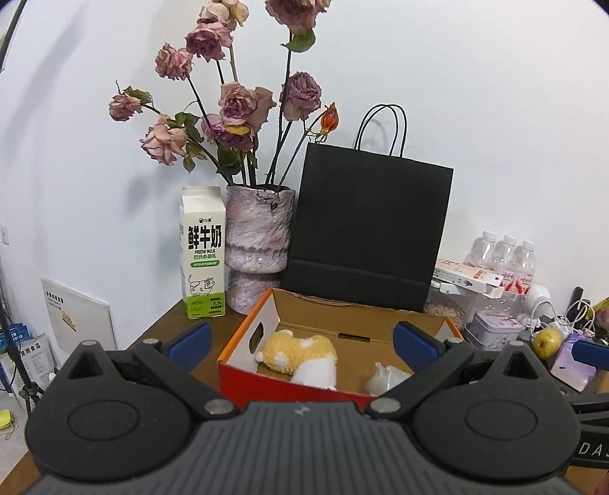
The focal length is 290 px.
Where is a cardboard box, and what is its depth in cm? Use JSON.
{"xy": [247, 335], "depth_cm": 36.7}
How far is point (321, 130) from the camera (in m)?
0.33
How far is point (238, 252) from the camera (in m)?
0.48
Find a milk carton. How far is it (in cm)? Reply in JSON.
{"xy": [202, 263], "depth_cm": 46.2}
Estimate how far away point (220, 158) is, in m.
0.45
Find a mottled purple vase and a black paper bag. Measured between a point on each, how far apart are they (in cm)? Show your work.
Mottled purple vase: at (259, 244), depth ≈ 47.3 cm
Black paper bag: at (369, 232), depth ≈ 46.2 cm
Difference in the image plane ≈ 18.4 cm
Depth difference = 47.3 − 46.2 = 1.1 cm
Straight-line distance = √(difference in the image plane² + depth difference²) = √(18.4² + 1.1²) = 18.4 cm
